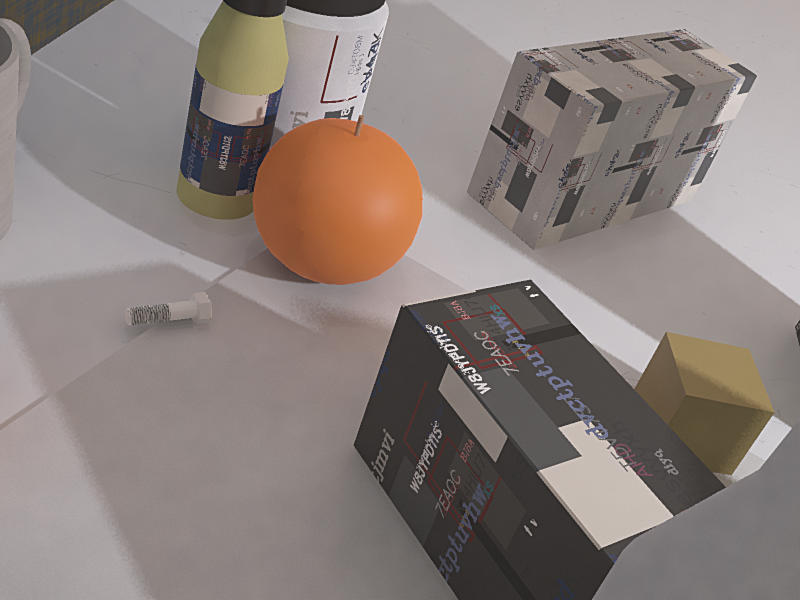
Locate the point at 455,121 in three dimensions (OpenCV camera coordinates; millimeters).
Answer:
(37, -118, 690)

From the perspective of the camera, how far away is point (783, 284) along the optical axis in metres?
0.638

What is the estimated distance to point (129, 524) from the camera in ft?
1.242

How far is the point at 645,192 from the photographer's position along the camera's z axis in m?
0.637

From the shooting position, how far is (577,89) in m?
0.547

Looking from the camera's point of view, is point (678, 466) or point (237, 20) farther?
point (237, 20)

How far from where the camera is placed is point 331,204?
1.531 feet

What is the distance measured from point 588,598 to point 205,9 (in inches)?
20.76

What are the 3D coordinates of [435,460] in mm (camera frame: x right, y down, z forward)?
(13, 60, 388)

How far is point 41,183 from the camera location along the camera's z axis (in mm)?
523

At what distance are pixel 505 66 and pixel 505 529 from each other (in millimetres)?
492

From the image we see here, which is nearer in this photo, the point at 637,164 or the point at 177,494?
the point at 177,494

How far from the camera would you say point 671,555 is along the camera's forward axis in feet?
0.721

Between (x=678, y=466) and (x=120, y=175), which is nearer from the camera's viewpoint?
(x=678, y=466)

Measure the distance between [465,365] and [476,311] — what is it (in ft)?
0.108

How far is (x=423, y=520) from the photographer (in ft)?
1.316

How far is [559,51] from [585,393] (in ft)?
0.877
